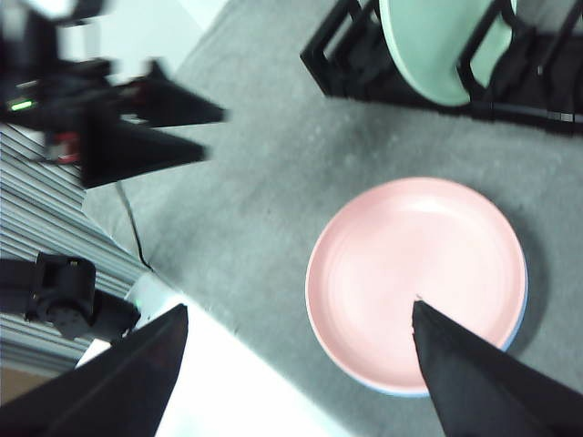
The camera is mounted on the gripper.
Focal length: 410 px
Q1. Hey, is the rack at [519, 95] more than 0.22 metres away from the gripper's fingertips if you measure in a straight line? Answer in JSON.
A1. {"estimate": true}

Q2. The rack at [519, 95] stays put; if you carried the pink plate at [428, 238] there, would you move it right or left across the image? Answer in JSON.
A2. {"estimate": "right"}

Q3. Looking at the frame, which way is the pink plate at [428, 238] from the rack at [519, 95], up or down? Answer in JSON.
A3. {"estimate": "down"}

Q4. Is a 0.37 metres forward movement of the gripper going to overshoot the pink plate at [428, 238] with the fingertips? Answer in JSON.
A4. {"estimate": true}

